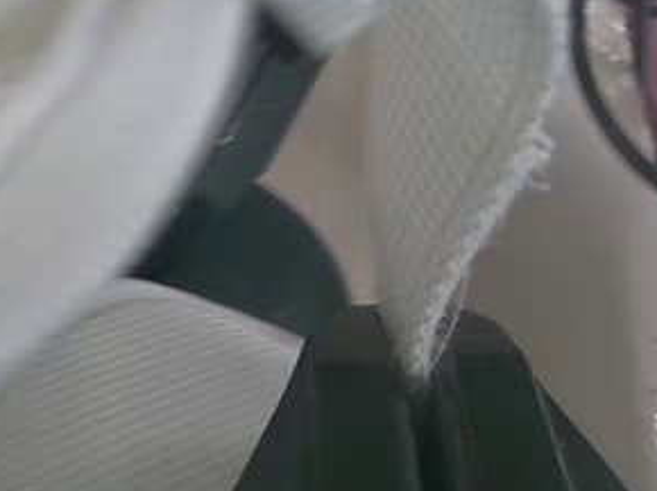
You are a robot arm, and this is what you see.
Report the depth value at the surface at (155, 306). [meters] Roughly 0.103 m.
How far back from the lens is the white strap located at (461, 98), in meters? Close to 0.067 m.
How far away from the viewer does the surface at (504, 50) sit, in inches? Around 2.6 in.
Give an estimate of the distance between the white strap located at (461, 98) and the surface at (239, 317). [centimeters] That's roughly 5.3 cm.
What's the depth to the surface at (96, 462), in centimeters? Around 9.1 cm.
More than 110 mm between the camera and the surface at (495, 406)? No.
